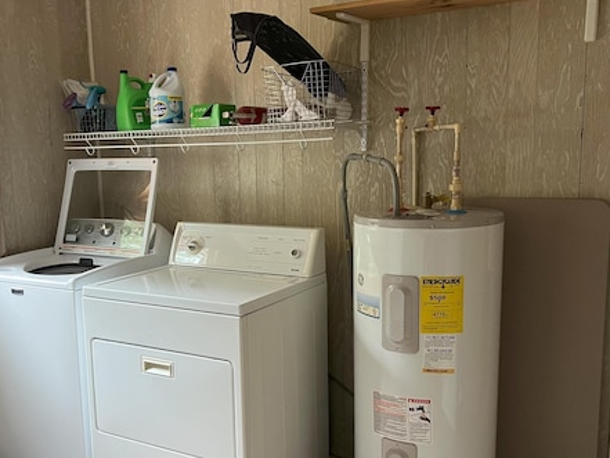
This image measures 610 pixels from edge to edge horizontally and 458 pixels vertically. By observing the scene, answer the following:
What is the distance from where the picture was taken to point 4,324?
2560 mm

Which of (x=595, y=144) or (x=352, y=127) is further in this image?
(x=352, y=127)

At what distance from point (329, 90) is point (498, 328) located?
97cm

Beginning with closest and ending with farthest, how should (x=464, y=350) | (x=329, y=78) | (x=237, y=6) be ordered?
(x=464, y=350) < (x=329, y=78) < (x=237, y=6)

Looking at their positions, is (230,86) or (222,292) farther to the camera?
(230,86)

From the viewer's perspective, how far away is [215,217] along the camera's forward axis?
290 centimetres

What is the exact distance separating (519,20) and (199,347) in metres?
1.47

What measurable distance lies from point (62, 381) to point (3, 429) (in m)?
0.46

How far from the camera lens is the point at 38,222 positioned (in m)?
3.01

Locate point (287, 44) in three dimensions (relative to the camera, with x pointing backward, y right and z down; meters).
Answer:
(-2.33, -0.06, -0.63)

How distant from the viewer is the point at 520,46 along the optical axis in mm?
2237

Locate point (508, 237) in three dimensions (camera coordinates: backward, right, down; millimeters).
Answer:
(-2290, 680, 29)

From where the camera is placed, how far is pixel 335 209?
261 centimetres

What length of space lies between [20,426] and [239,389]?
114 centimetres

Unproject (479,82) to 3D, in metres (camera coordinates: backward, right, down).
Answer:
(-2.31, 0.58, -0.49)

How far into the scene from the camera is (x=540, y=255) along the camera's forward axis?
224 centimetres

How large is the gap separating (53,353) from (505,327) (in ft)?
5.39

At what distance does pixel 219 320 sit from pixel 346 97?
3.15 feet

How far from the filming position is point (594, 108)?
2151mm

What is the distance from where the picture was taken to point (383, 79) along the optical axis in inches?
97.2

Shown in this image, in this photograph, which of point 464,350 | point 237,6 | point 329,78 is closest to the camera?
point 464,350

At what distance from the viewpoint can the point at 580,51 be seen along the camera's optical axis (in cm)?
216
